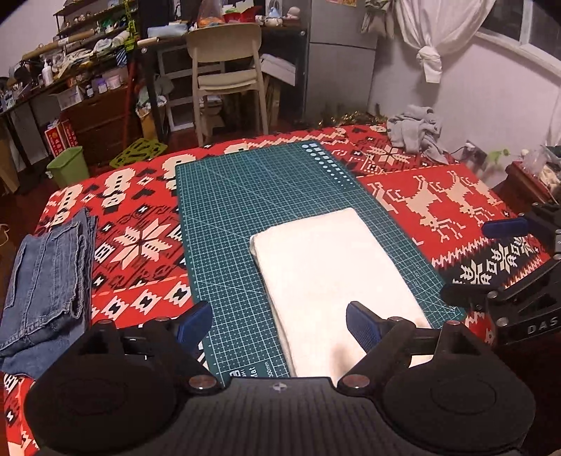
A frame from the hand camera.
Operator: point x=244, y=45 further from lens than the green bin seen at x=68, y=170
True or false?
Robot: False
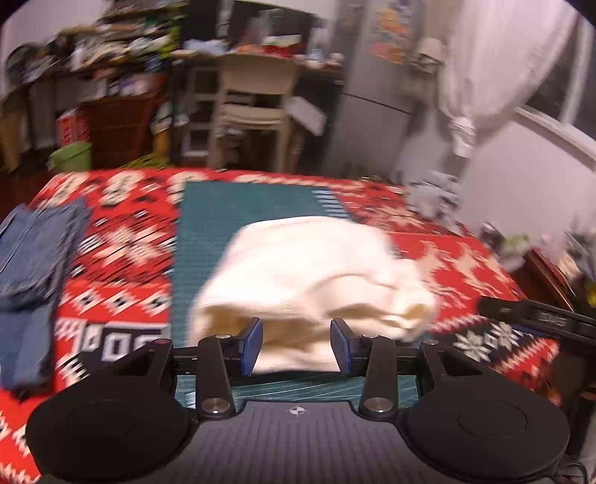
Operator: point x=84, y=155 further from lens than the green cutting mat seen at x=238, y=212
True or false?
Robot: True
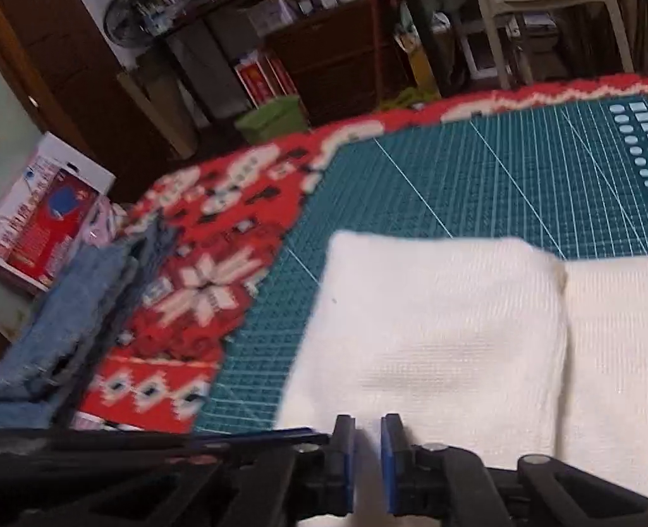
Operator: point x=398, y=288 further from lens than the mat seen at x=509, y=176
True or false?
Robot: False
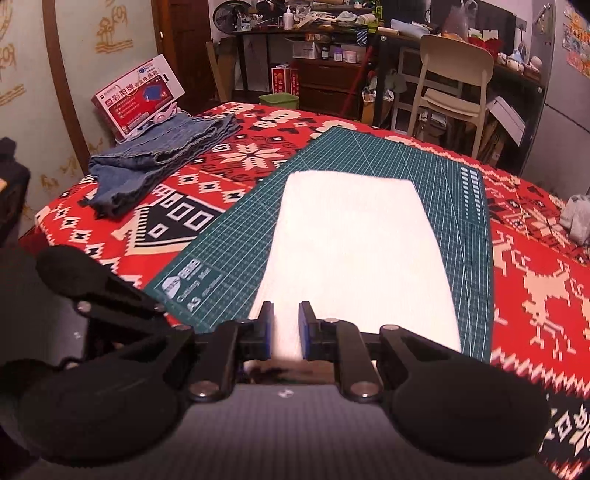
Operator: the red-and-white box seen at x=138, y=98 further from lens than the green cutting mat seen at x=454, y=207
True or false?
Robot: True
